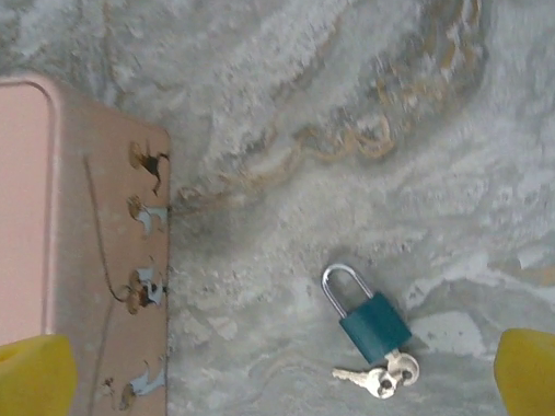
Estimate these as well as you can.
What depth would a depth sensor at the camera report for the padlock at 372,323? Roughly is fine. Answer: ~0.20 m
Can you see whether the spot at pixel 203,192 or the spot at pixel 483,156 is farther from the camera? Answer: the spot at pixel 203,192
The spot at pixel 386,243 or the spot at pixel 87,335, which one's closer? Answer: the spot at pixel 87,335
What depth would a depth sensor at the camera report for the key at 372,378? Roughly is fine. Answer: ~0.21 m
